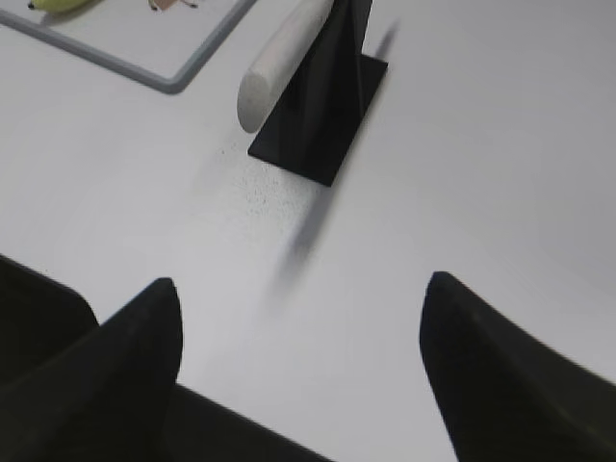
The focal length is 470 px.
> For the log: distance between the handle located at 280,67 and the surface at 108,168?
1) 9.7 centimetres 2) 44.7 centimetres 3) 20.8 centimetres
3)
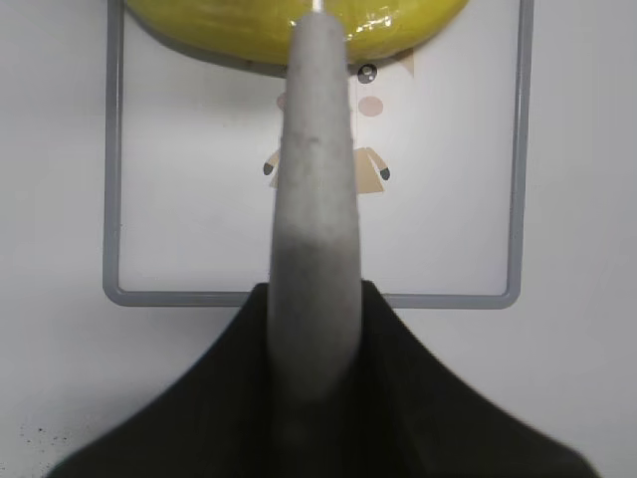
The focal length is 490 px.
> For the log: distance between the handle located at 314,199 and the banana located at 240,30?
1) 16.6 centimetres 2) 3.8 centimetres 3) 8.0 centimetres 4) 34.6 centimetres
1)
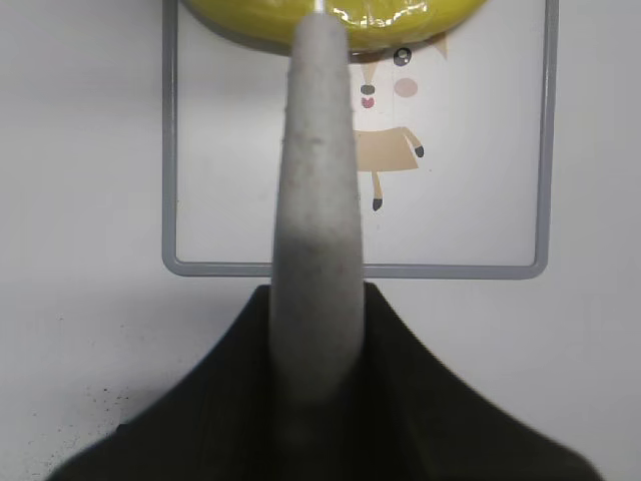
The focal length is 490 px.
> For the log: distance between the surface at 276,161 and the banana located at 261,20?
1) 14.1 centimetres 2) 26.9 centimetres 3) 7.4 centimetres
3)
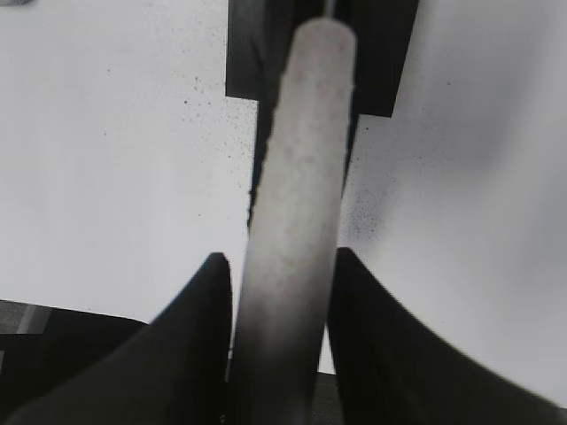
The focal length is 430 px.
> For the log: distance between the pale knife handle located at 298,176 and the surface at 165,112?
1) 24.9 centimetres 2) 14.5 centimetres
2)
